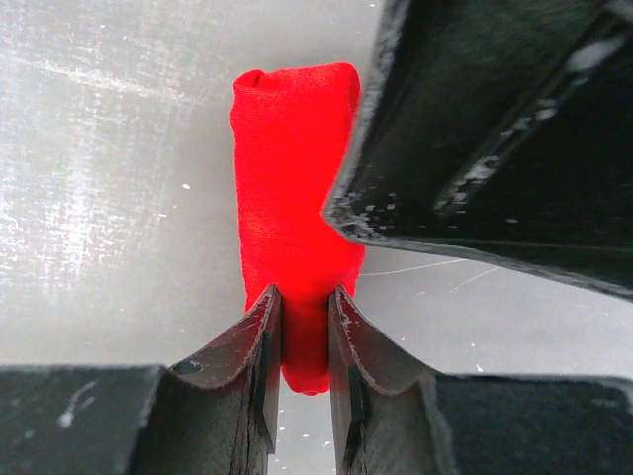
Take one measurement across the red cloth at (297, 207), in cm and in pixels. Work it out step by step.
Actual size ≈ 11.1 cm
Edge pixels: (294, 69), (302, 392)
Apparent size = √((302 - 294)² + (392 - 69)²) = 323 px
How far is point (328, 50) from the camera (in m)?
0.162
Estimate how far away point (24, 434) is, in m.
0.030
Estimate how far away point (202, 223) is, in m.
0.169
